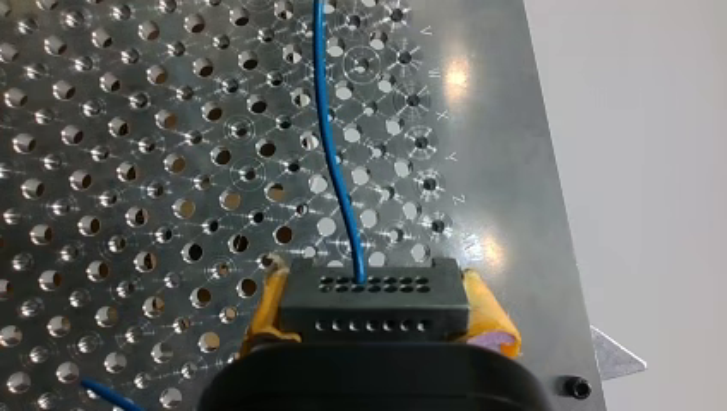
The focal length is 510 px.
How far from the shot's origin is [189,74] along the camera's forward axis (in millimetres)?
229

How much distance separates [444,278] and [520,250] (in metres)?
0.137

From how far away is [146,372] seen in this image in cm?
22.3

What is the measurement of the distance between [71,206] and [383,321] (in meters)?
0.178

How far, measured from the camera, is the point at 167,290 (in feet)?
0.739

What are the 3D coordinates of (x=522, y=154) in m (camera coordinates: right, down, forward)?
(0.074, -0.031, 0.243)

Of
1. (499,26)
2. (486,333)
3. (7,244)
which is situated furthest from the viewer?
(499,26)

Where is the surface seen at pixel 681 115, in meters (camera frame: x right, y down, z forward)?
(0.159, -0.053, 0.261)

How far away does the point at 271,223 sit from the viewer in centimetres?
23.1

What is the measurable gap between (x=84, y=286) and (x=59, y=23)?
11.5 cm

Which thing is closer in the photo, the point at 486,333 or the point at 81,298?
the point at 486,333

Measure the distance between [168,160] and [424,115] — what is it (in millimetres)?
116

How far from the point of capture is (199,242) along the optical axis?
0.227m

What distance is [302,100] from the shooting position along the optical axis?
0.238m

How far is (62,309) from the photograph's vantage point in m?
0.221

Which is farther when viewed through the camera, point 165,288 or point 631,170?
point 631,170

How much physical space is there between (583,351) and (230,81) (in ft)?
0.671

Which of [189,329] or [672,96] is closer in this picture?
[189,329]

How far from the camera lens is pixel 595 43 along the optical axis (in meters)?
0.257

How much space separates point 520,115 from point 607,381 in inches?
5.51

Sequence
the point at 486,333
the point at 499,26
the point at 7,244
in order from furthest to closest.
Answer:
the point at 499,26 → the point at 7,244 → the point at 486,333

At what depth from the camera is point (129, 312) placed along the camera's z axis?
0.223m

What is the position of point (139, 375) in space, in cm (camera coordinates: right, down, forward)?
(-9.7, 6.7, 22.3)
